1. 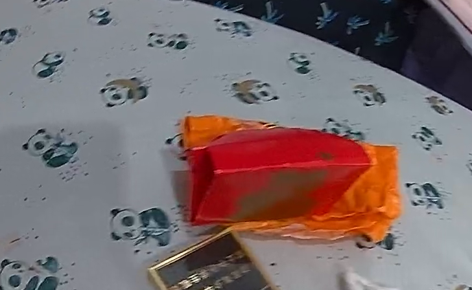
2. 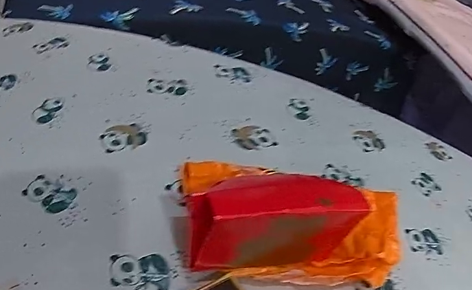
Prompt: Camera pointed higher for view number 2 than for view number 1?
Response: yes

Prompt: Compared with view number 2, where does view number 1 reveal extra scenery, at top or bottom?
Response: bottom

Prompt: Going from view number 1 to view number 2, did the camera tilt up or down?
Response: up

